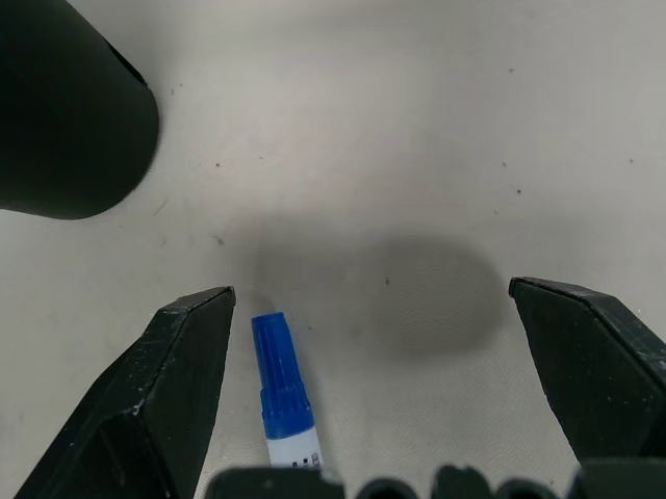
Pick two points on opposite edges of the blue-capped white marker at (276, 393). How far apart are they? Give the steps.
Real span ≈ 1.2 cm
Edge pixels: (260, 396), (305, 388)
Span in pixels = √((305 − 260)² + (396 − 388)²) = 46 px
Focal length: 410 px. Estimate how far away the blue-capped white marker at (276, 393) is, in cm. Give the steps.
Distance = focal length × real span ÷ span in pixels = 410 × 1.2 ÷ 46 = 10.7 cm
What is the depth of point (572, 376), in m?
0.077
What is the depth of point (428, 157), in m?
0.122
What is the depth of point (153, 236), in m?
0.135
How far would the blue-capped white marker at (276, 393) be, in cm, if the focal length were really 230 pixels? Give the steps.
Distance = focal length × real span ÷ span in pixels = 230 × 1.2 ÷ 46 = 6.0 cm
